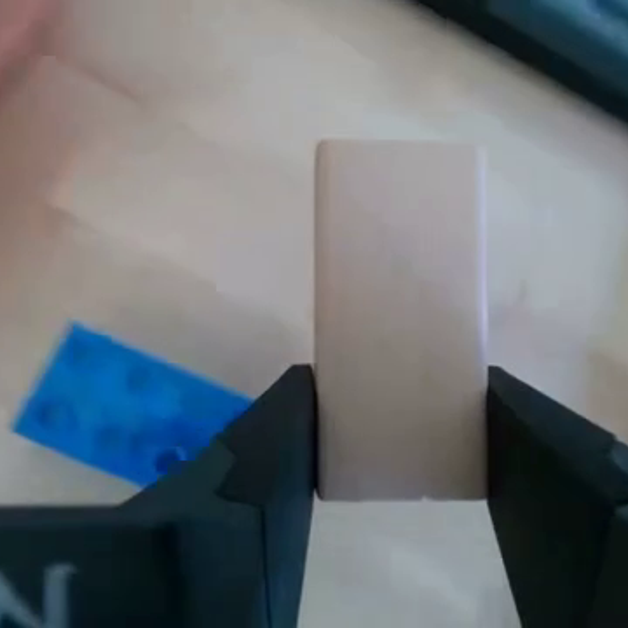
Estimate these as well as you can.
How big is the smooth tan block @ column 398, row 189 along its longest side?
about 2.3 in
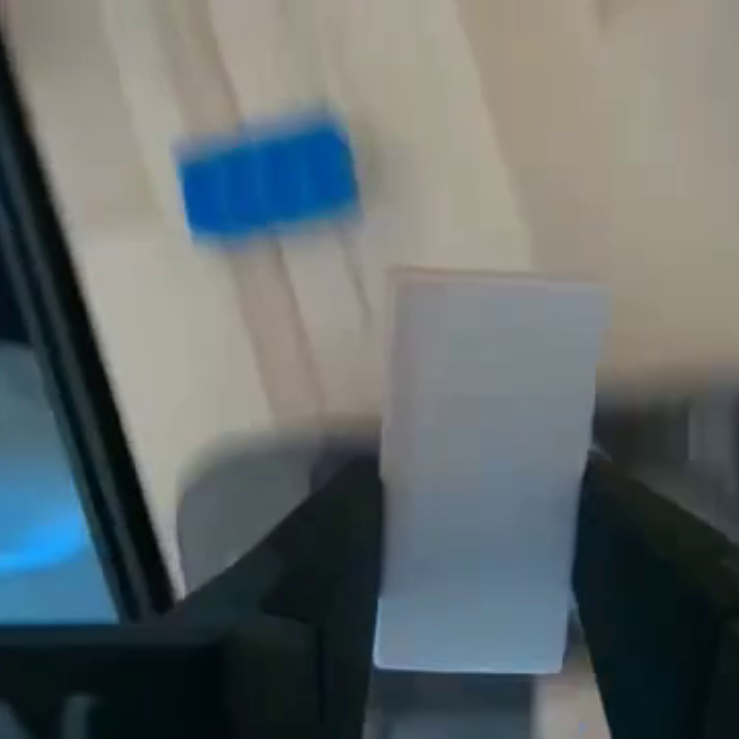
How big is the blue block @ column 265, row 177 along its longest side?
about 2.7 in
